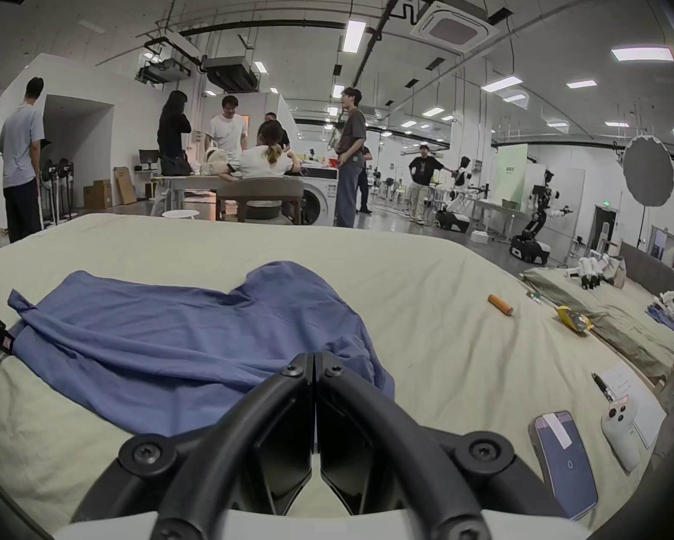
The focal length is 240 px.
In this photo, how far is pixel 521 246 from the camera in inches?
123.57

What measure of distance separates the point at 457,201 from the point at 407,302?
4932 mm

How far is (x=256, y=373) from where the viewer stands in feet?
0.835

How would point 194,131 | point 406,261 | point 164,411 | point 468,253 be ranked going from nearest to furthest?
point 164,411 < point 406,261 < point 468,253 < point 194,131

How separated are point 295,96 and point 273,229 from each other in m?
8.489

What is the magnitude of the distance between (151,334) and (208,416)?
0.174 m

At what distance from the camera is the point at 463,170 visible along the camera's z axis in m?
4.176

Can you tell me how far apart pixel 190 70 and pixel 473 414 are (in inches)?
307.40

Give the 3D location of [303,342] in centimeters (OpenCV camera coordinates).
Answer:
(-4.6, 10.3, 32.8)

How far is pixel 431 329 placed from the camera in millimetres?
396

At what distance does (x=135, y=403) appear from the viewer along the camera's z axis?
0.176 metres

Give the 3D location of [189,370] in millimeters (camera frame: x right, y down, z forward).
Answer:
(-169, 122, 232)

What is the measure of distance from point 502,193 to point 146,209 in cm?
762.7

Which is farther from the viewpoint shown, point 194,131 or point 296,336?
point 194,131

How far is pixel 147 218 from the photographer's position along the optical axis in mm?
876

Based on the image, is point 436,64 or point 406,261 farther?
point 436,64

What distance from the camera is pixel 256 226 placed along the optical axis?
92.8cm

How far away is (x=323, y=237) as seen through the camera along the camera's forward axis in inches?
34.05

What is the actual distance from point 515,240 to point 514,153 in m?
2.237

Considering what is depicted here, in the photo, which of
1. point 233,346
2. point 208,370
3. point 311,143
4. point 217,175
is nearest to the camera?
point 208,370

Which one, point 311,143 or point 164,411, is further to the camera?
point 311,143

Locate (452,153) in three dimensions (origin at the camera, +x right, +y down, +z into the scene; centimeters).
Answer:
(357.1, -344.2, 616.4)

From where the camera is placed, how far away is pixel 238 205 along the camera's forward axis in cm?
130.4
